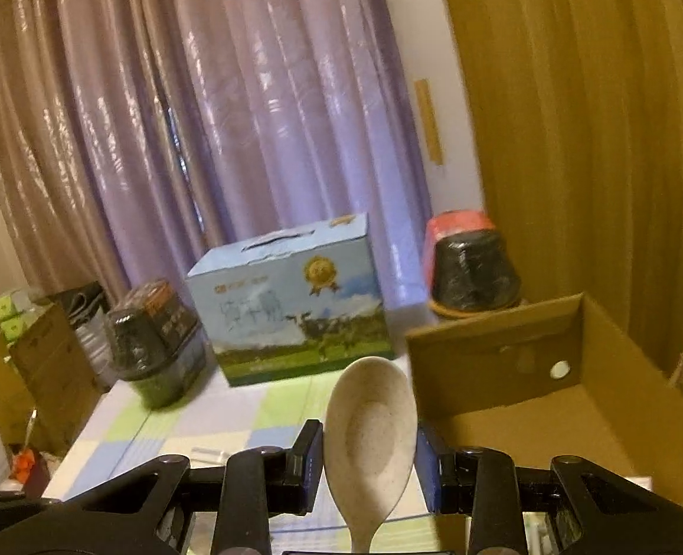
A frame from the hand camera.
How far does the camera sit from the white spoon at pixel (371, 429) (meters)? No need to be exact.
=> 0.14
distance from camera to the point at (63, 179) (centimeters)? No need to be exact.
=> 152
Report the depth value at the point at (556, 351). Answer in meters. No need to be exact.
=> 0.46
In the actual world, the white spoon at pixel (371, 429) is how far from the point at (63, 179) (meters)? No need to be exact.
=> 1.85
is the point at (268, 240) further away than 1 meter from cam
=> No.
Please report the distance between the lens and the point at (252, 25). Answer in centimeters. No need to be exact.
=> 133
